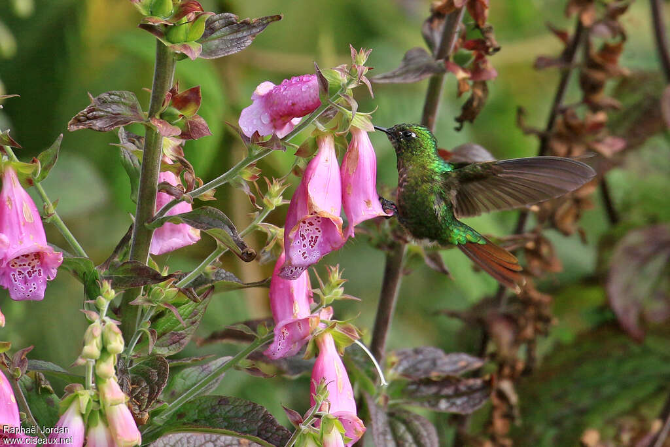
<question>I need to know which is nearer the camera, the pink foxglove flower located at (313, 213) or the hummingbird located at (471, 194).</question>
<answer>the pink foxglove flower</answer>
